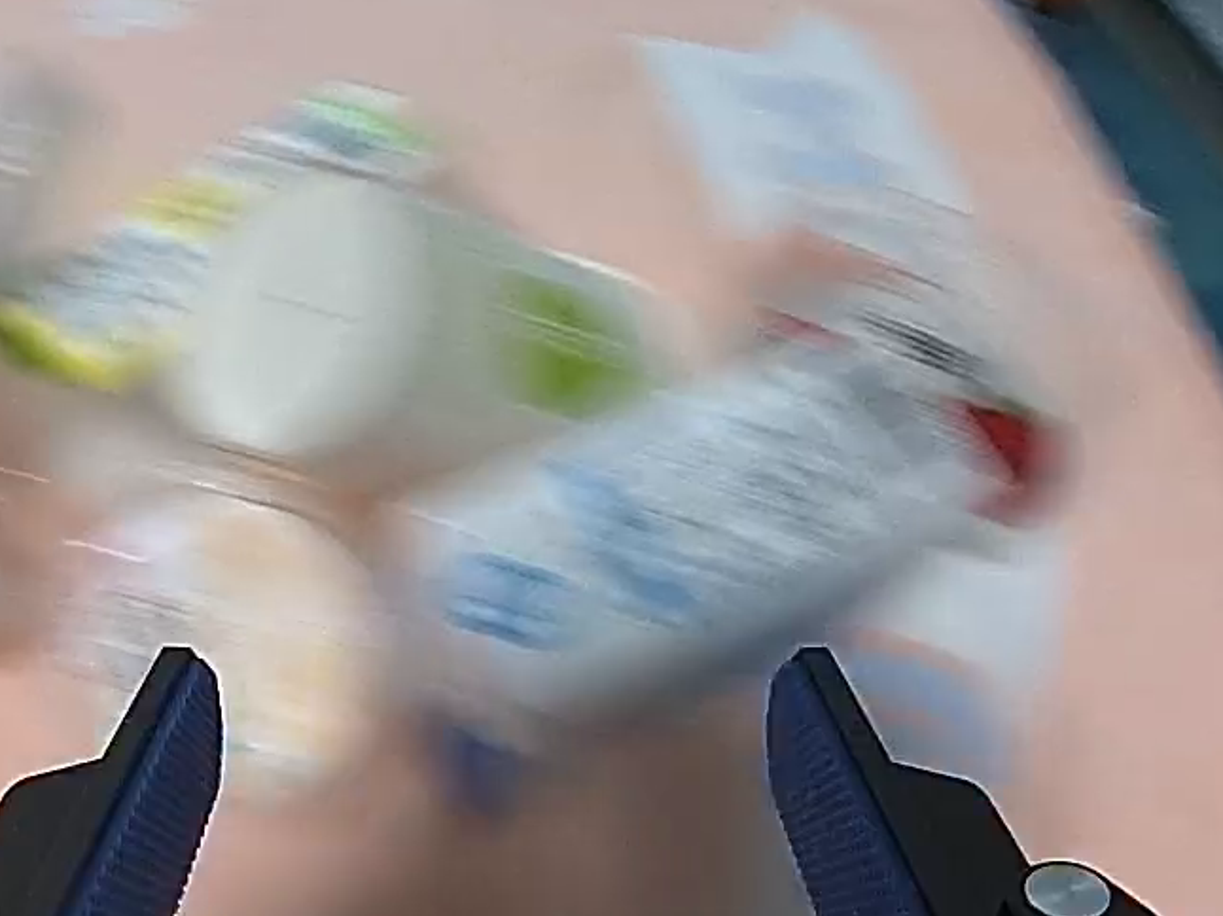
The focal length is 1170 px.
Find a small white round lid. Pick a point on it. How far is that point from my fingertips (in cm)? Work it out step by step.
Where the fingertips would meet: pixel (482, 681), depth ≈ 13.1 cm
Small white round lid: pixel (303, 349), depth ≈ 18.8 cm
Ahead = object depth − fingertip depth = 18.8 − 13.1 = 5.7 cm
Right of the fingertips ≈ -2.9 cm
Down from the fingertips ≈ -3.9 cm
Straight-line distance = √(ahead² + right² + down²) = √(5.7² + (-2.9)² + (-3.9)²) = 7.5 cm
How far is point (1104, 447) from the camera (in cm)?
30.0
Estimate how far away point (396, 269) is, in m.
0.18
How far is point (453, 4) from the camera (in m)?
0.40
